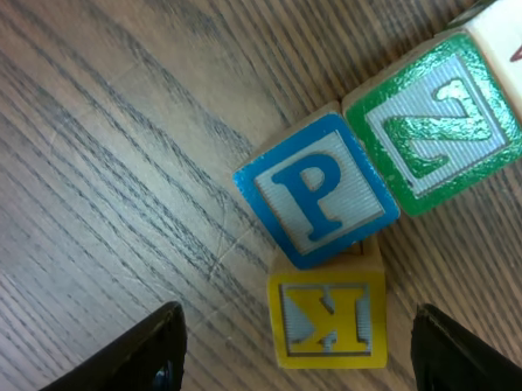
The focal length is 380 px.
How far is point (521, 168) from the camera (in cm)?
11.1
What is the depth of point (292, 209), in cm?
9.0
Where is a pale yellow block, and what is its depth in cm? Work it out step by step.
Pixel: (327, 299)
Edges: (270, 308), (384, 301)
Apparent size = √((384 - 270)² + (308 - 301)²) = 114 px
Physical size ≈ 2.9 cm
Distance from the camera = focal length × physical size / apparent size = 380 × 2.9 / 114 = 9.7 cm
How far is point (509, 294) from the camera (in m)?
0.12
